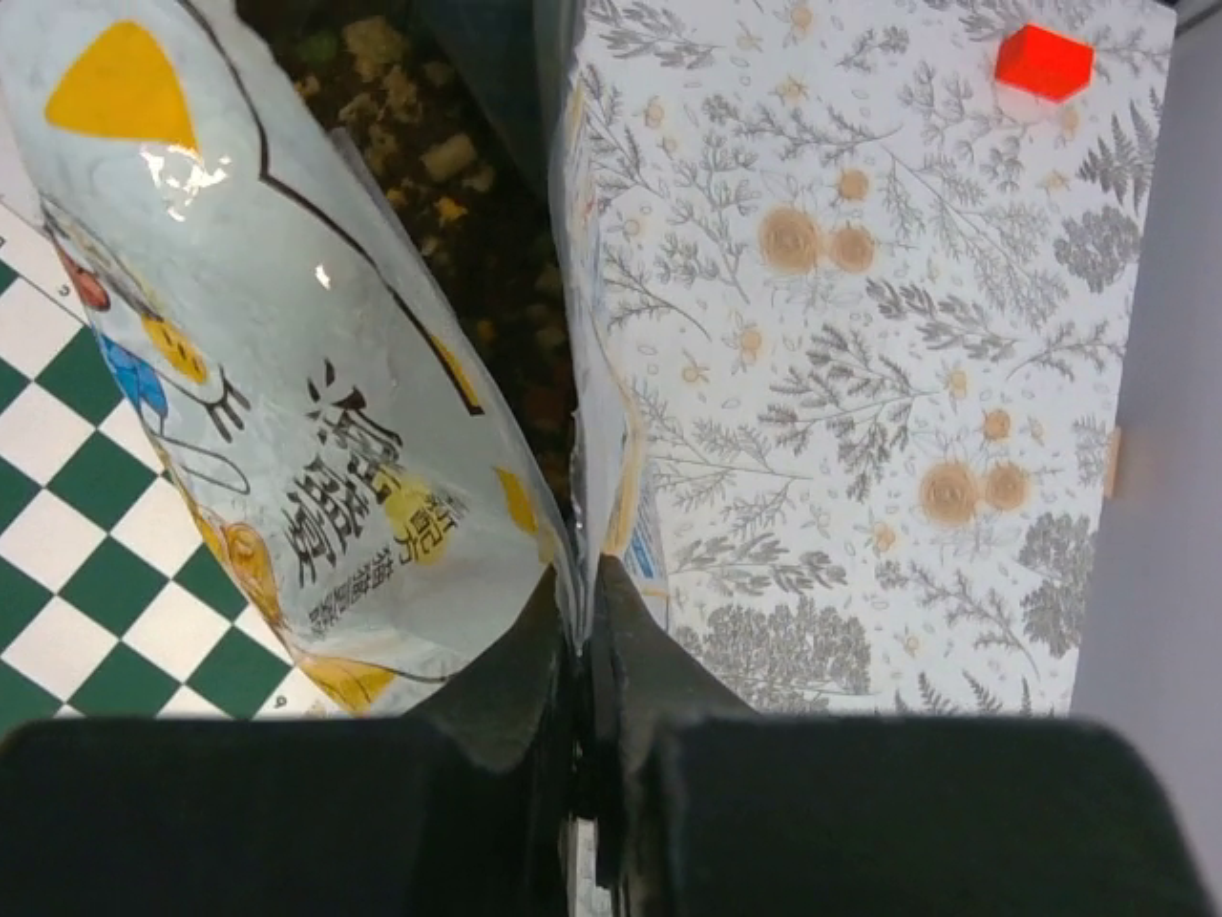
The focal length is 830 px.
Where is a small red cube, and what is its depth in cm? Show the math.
Position in the image: (1041, 65)
Edges: (1001, 47), (1089, 79)
Size in the image = √((1089 - 1001)² + (79 - 47)²) = 94 px
Real size ≈ 5.7 cm
Distance = focal length × real size / size in the image = 830 × 5.7 / 94 = 50.3 cm
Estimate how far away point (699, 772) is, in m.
0.033
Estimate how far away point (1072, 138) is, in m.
0.535
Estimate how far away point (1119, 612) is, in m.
0.525
